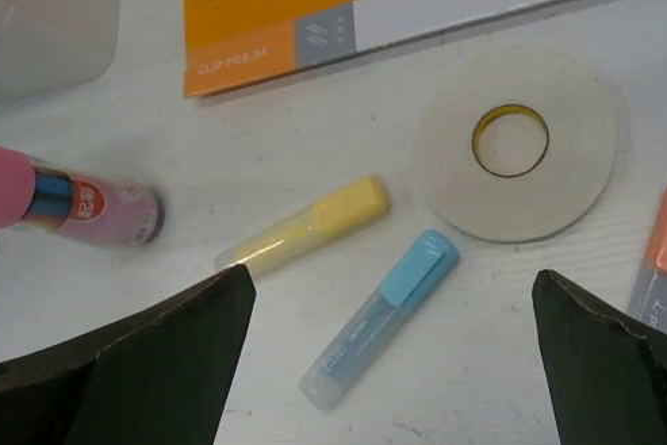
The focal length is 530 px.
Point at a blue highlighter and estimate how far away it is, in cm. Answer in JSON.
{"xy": [382, 317], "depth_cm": 29.1}
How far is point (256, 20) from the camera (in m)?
0.350
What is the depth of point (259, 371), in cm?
32.1
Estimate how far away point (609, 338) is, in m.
0.095
